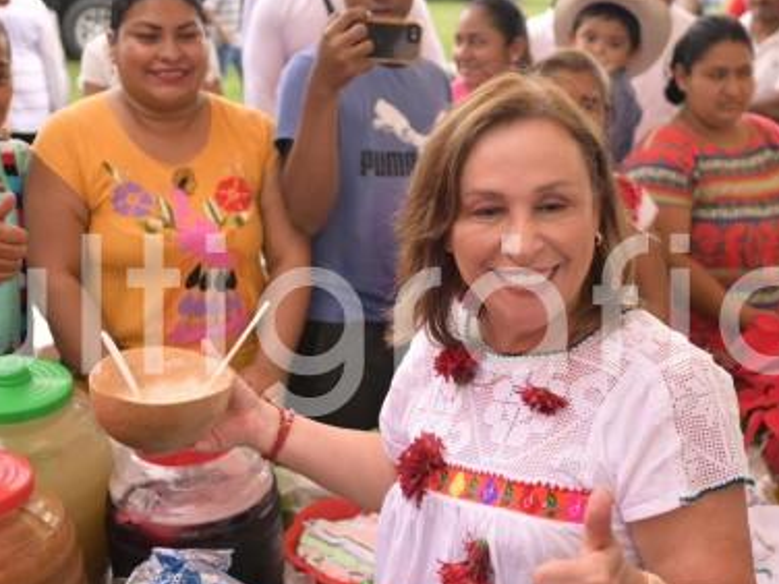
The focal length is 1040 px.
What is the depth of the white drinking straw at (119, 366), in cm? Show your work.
Edges: (101, 329), (137, 394)
Actual span ≈ 11.4 cm
Apparent span = √((137 - 101)² + (394 - 329)²) = 74 px
Depth = focal length × actual span / apparent span = 1040 × 11.4 / 74 = 160.2 cm
